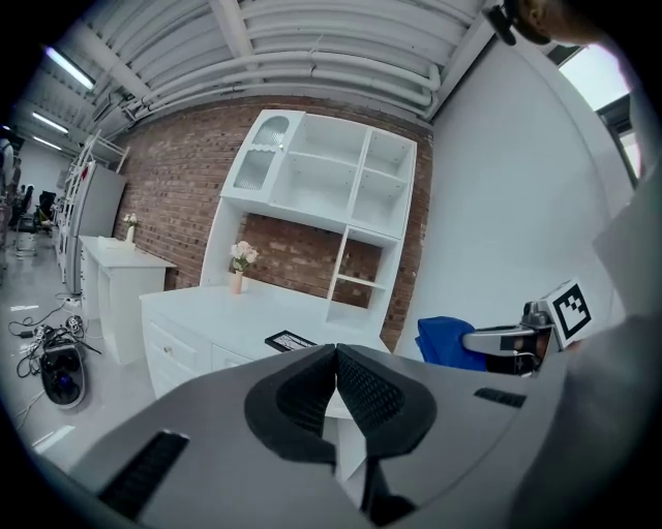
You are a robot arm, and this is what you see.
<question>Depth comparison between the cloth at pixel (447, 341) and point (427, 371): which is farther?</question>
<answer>the cloth at pixel (447, 341)</answer>
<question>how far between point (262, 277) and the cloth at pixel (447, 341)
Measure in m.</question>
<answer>Straight line: 1.067 m.</answer>
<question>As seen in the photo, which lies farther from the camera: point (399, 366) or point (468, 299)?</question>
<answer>Looks like point (468, 299).</answer>
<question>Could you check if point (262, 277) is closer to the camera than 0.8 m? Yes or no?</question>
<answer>no</answer>
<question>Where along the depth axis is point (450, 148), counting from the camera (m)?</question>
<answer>I'd say 0.852 m.</answer>
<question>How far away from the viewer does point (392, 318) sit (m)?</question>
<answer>I'd estimate 1.070 m.</answer>
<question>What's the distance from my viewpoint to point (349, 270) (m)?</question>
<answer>1.051 m.</answer>
